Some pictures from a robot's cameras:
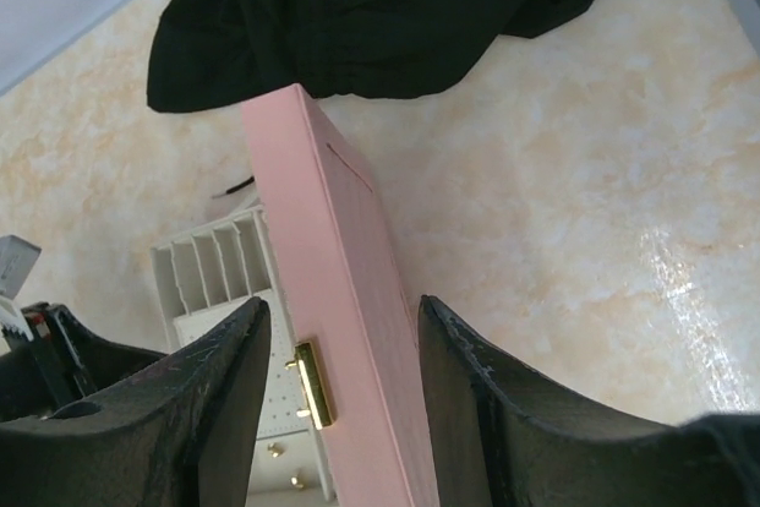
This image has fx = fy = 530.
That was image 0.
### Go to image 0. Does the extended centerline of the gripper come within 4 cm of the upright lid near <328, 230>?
Yes.

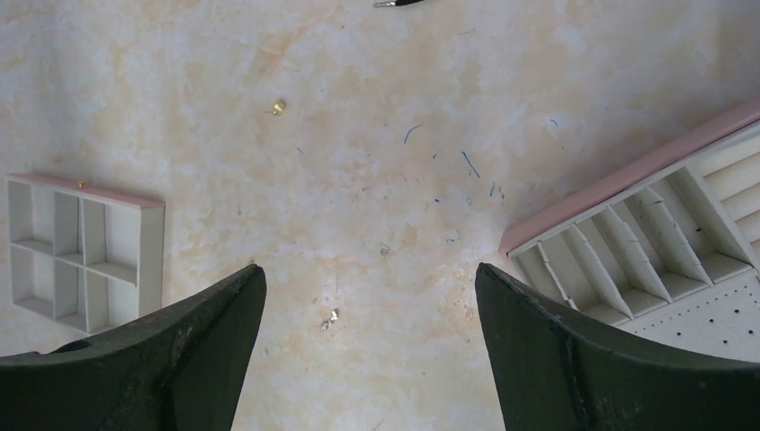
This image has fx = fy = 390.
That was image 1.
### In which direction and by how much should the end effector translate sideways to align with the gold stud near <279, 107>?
Just about 8.8 cm to the left.

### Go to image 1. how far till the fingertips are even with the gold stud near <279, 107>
22.6 cm ahead.

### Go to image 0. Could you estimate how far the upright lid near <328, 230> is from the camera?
The depth is 19.4 cm.

